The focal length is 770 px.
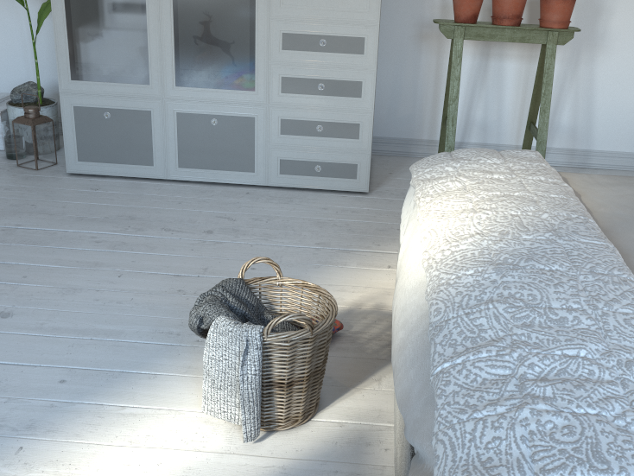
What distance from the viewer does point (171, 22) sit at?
3.36 meters

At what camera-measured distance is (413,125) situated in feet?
13.7

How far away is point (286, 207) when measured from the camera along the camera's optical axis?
3374 mm

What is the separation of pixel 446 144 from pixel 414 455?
2.43m

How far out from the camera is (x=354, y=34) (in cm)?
331

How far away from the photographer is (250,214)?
3.28m

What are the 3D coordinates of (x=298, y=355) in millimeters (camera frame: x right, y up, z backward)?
(-43, -277, -1811)

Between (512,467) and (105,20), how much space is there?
5654mm

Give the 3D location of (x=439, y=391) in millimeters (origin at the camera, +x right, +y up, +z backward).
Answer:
(177, -222, -1102)

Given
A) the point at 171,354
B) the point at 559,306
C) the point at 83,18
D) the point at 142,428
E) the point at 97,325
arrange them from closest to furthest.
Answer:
1. the point at 559,306
2. the point at 142,428
3. the point at 171,354
4. the point at 97,325
5. the point at 83,18

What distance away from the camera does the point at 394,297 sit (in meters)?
1.66

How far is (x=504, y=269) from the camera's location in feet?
4.53

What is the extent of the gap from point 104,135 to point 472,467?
9.84 feet

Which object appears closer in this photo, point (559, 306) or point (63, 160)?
point (559, 306)

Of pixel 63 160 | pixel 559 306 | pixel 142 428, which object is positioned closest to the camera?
pixel 559 306

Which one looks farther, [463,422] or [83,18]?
[83,18]

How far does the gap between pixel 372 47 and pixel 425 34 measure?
0.79 meters

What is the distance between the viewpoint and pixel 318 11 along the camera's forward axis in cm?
328

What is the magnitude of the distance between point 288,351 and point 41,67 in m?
3.10

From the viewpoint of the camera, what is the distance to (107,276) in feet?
8.78

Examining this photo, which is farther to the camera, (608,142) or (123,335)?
(608,142)

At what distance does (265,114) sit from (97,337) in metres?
1.51

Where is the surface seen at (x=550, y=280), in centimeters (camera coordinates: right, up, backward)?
(41, -7, -133)
